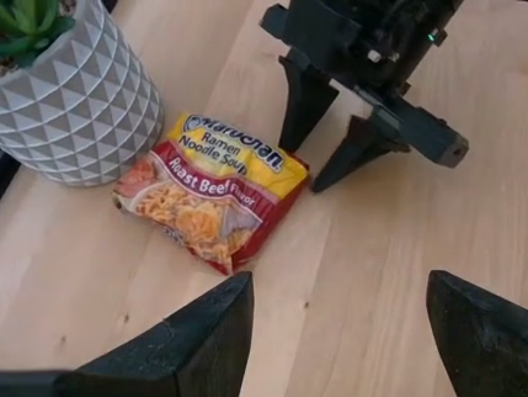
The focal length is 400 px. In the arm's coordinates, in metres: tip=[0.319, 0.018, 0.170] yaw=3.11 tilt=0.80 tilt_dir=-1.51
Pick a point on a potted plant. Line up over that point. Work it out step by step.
Potted plant: at (26, 63)
Going straight down, the gripper lands at: (350, 367)
Error right in the image ~ -0.187 m
Error up in the image ~ 0.163 m
Image right, in the arm's axes = (cos(yaw), sin(yaw)) = (cos(3.11), sin(3.11)) = (-1.000, 0.032)
Image up, in the arm's axes = (-sin(yaw), cos(yaw)) = (-0.032, -1.000)
Move = error right * image right + error up * image up = -0.187 * (-1.000, 0.032) + 0.163 * (-0.032, -1.000) = (0.182, -0.169) m
Goal = tip + move = (0.319, 0.018) + (0.182, -0.169) = (0.501, -0.151) m
Distance to move = sqrt(0.182**2 + (-0.169)**2) = 0.248 m
Lined up to begin with (within 0.02 m)? 0.248 >= 0.02, so no
